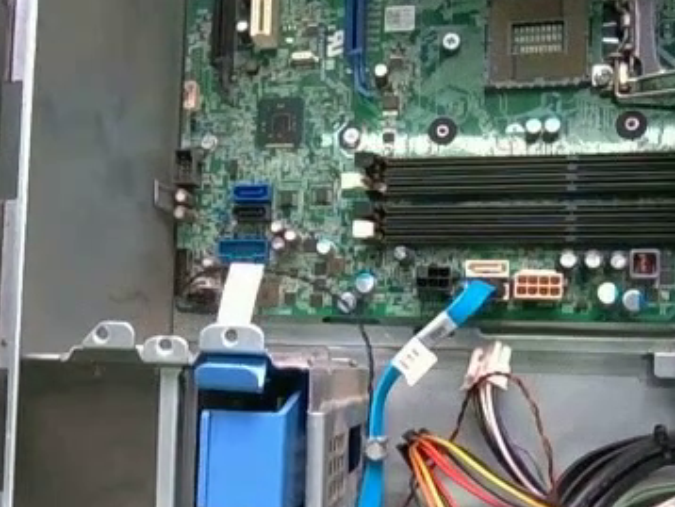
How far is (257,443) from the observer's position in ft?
0.593

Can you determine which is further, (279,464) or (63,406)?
(63,406)

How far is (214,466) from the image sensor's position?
0.595 feet

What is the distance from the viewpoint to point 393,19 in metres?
0.338

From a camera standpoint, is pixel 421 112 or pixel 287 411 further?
pixel 421 112

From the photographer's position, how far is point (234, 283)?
275mm

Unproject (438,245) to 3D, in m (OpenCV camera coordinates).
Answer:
(0.042, -0.003, 0.318)

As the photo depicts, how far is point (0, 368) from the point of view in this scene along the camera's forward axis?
0.186 metres

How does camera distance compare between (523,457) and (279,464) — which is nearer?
(279,464)

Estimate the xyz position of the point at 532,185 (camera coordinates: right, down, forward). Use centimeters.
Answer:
(7.8, -2.7, 31.0)

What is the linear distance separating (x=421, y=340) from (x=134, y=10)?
18.0 centimetres

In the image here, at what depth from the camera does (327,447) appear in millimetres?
195

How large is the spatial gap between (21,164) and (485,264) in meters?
0.185

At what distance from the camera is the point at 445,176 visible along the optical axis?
0.318 meters

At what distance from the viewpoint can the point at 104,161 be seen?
11.18 inches

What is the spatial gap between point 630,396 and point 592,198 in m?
0.082

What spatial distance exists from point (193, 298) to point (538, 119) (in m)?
0.165

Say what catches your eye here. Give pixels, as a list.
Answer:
- blue data cable [368, 500]
